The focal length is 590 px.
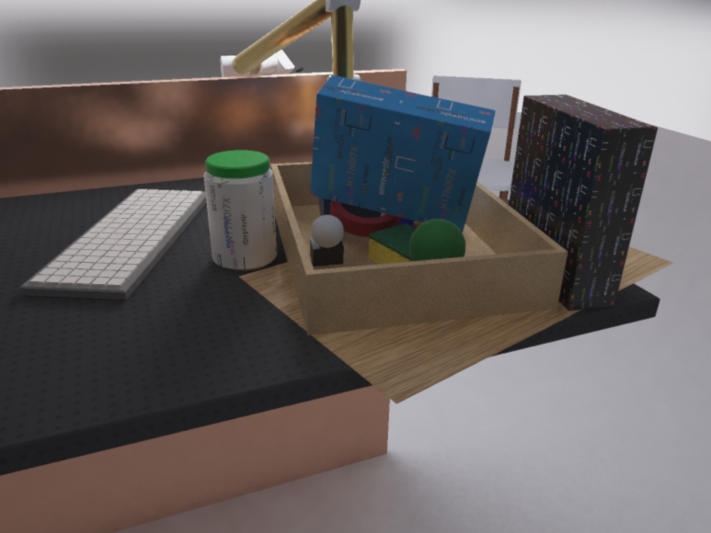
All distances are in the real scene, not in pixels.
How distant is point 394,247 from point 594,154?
10.26 inches

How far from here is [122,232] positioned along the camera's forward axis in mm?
851

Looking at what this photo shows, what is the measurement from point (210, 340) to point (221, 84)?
68.3 centimetres

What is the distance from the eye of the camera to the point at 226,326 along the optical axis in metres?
0.66

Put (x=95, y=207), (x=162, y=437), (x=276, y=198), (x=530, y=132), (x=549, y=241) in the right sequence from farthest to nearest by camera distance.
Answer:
(x=162, y=437) → (x=95, y=207) → (x=276, y=198) → (x=530, y=132) → (x=549, y=241)

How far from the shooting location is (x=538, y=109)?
733mm

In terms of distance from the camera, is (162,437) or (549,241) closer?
(549,241)

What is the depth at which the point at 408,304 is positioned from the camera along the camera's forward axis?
2.158 feet

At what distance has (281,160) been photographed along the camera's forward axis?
4.144ft

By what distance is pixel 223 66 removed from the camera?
4.128 ft

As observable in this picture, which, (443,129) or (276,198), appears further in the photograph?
(276,198)

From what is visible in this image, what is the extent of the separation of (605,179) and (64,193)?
883 mm

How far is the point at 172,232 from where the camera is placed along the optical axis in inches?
33.79

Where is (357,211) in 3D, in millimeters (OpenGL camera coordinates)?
(3, 83, -897)

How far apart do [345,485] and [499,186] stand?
1.53 meters

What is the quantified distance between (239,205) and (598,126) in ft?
1.38

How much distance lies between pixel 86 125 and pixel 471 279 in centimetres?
81.0

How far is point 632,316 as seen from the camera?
72.9cm

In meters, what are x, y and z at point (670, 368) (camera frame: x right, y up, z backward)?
(1.166, -0.379, -2.185)

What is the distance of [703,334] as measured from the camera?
7.882 feet

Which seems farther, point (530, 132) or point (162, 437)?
point (162, 437)

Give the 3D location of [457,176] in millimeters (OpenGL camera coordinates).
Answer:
(130, 114, -752)

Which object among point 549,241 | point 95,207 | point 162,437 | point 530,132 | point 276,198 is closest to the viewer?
point 549,241
